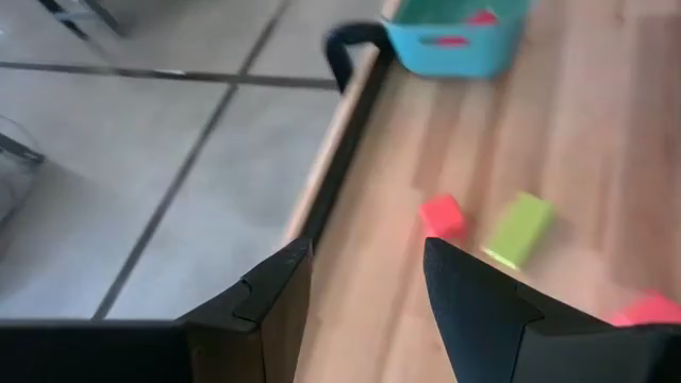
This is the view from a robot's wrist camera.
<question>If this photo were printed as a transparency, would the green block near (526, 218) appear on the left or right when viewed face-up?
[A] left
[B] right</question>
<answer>B</answer>
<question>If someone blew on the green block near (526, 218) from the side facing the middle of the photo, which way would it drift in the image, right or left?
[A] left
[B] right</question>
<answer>B</answer>
